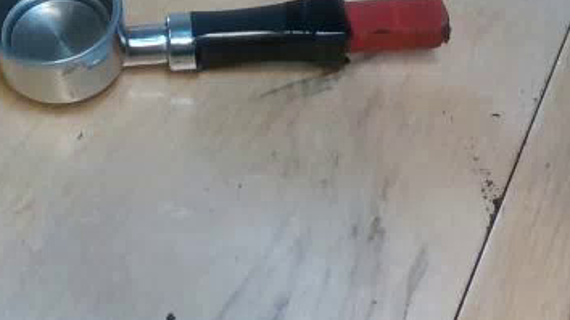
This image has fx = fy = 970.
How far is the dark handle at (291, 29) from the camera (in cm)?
42.9
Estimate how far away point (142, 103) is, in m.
0.438
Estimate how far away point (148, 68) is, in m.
0.449
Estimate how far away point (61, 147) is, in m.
0.422
